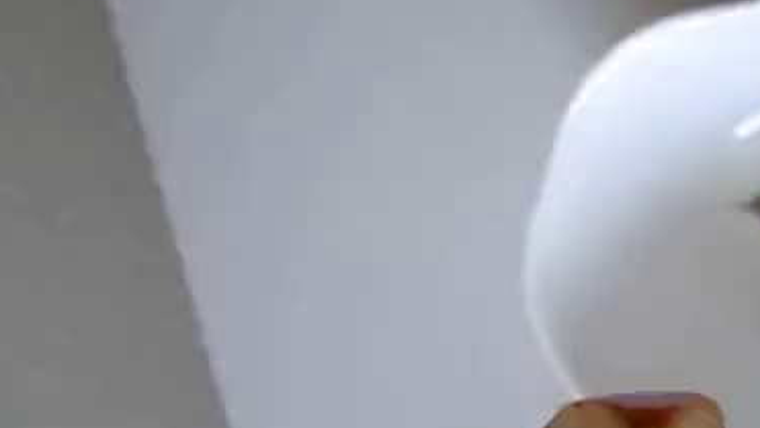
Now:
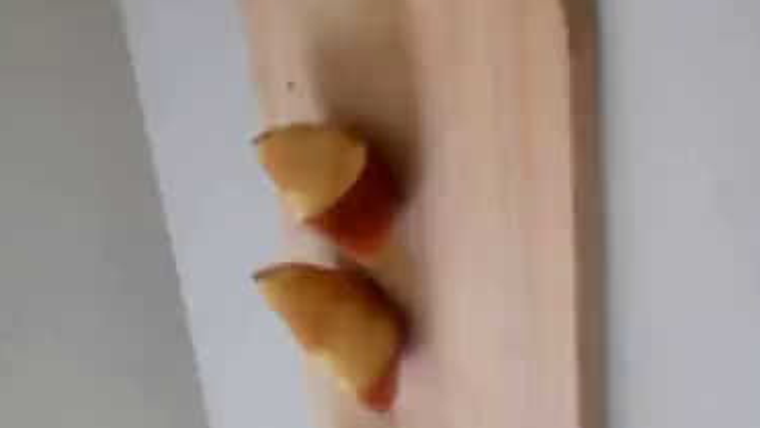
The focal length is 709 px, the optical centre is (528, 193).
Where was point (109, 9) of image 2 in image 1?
[278, 394]
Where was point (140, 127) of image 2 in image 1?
out of view
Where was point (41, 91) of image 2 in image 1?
out of view
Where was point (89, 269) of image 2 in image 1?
out of view
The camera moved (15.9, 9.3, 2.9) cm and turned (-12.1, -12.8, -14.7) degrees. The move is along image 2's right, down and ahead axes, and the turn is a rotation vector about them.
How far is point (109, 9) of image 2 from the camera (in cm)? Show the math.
Match in image 1: (278, 394)
Lens distortion: small
Corrected for the turn = (278, 394) rotated by (12.1, 12.8, 14.7) degrees = (429, 189)
Disparity in x = 429 - 109 = 320 px
Pixels from centre = 429 - 528 = -99 px
Depth = (focal length * move right - pixels from centre * move ahead) / disparity = (709 * 15.9 - (-99) * 2.9) / 320 = (11273.1 - (-287.1)) / 320 = 11560.2 / 320 = 36.1 cm
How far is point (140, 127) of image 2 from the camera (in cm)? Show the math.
Match in image 1: out of view, so can't triangulate
Estimated depth: about 38.2 cm
